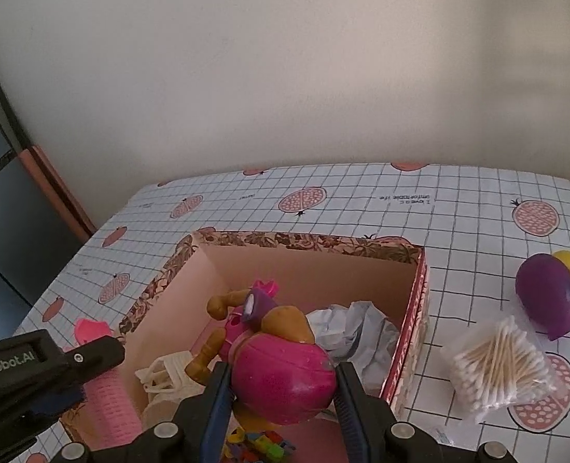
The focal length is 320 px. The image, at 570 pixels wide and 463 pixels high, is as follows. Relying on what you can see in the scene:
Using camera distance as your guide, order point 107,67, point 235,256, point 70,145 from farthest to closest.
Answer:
1. point 70,145
2. point 107,67
3. point 235,256

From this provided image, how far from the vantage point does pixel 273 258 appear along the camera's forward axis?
11.37 inches

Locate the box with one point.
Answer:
[413, 315]

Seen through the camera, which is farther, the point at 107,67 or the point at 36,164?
the point at 36,164

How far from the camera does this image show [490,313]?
0.739 ft

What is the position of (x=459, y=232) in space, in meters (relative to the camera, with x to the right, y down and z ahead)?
(0.191, -0.006, 0.316)

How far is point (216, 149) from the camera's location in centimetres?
68.3

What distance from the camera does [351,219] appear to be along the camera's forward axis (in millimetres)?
393

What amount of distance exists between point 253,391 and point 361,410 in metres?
0.04

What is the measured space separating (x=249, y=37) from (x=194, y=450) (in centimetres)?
57.2

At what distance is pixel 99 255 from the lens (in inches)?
23.56

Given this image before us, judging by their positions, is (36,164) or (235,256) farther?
(36,164)

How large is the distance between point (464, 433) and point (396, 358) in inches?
3.77

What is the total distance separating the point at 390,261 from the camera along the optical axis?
0.734 feet

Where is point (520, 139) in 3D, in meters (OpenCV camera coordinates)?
(0.356, -0.159, 0.379)

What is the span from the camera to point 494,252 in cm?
27.7

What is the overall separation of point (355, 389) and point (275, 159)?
0.58 meters

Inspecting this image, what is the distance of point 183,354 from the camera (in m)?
0.27
